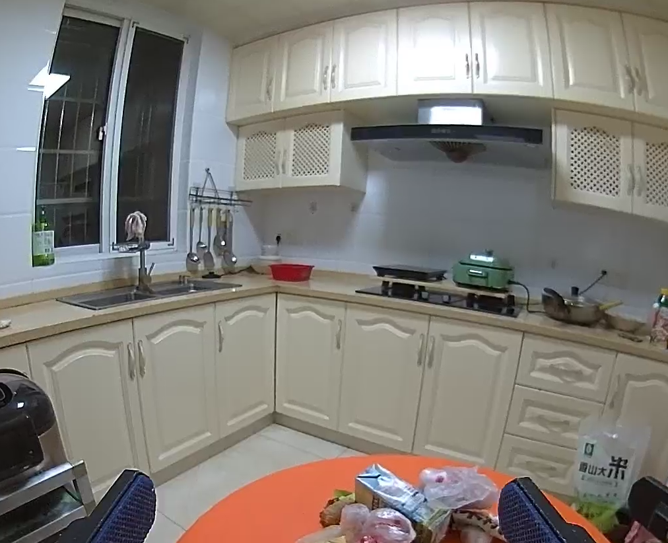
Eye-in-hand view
Query: What's the depth of the spot at x=577, y=83 in this frame, in feet? Leave out the unit.
Result: 4.6
Query: What's the depth of the spot at x=120, y=267 in this frame, in feet? Leave out the unit.
Result: 5.6
Query: What's the depth of the spot at x=100, y=477 in this frame, in feet? Leave out the unit.
Result: 3.5
Query: What's the depth of the spot at x=84, y=290 in this frame, in feet? Leave out the unit.
Result: 5.1
